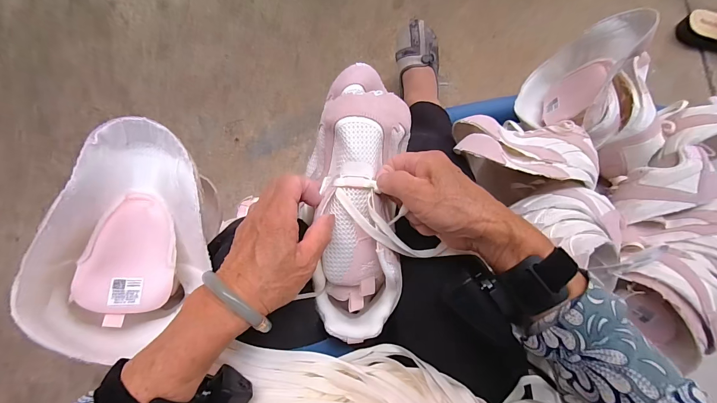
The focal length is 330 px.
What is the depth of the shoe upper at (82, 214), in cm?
31.7
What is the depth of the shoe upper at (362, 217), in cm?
34.4
